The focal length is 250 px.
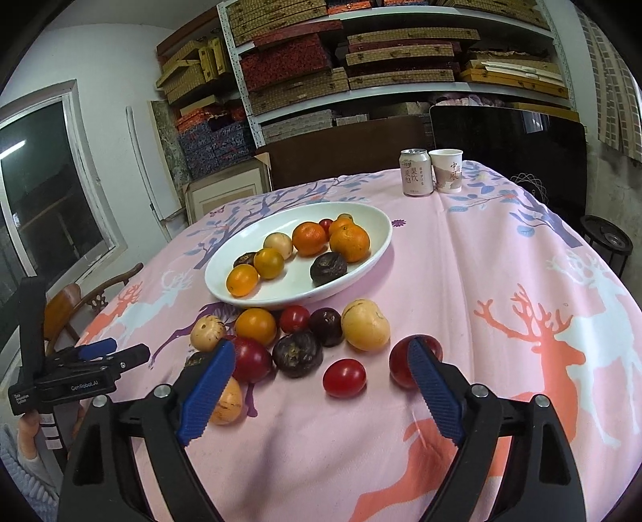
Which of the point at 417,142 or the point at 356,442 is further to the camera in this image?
the point at 417,142

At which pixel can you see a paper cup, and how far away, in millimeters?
(447, 171), 409 millimeters

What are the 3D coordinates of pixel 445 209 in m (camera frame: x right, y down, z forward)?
(0.211, -0.112, 0.375)

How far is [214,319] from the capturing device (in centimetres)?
23.1

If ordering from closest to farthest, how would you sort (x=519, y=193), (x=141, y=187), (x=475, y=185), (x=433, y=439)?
(x=433, y=439), (x=519, y=193), (x=475, y=185), (x=141, y=187)

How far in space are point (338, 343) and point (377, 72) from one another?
1.277 metres

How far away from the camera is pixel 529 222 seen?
0.266 m

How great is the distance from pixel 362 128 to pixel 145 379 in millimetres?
1249

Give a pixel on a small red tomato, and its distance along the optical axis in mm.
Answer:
(344,378), 157 mm

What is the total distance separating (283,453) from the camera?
13.6 centimetres

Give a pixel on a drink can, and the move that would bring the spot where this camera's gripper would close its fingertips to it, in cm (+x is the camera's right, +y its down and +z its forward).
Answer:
(416, 172), offset (18.0, -23.2, 29.4)

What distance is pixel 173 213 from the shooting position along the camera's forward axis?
1384 millimetres

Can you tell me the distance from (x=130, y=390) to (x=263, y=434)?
187 mm

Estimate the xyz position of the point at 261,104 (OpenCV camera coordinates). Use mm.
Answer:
(-327, -907, 1067)

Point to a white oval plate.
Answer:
[372, 249]

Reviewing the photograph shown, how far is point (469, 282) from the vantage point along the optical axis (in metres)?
0.221

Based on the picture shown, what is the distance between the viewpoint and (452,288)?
0.738 ft

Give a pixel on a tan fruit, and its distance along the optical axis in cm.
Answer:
(365, 324), 18.0 cm

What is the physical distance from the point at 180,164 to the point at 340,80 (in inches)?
46.28

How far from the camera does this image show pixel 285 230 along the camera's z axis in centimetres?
41.5

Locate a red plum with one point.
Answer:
(403, 371)

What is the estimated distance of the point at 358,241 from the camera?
0.275 meters

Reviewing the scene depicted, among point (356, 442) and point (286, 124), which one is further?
point (286, 124)
